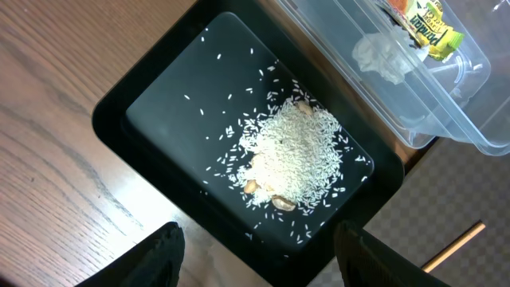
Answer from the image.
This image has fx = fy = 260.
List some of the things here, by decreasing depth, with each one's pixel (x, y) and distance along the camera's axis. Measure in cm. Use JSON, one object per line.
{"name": "wooden stick", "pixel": [478, 227], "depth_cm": 33.1}
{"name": "gray woven mat", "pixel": [455, 186], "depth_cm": 32.1}
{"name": "clear plastic container", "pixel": [464, 97], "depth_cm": 30.8}
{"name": "white rice pile", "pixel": [297, 160], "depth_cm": 29.2}
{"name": "brown peanut", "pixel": [251, 186], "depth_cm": 29.0}
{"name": "black tray", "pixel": [178, 109], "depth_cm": 27.2}
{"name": "yellow candy wrapper", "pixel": [422, 18], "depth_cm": 27.1}
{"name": "crumpled white tissue", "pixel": [377, 53], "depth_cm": 23.7}

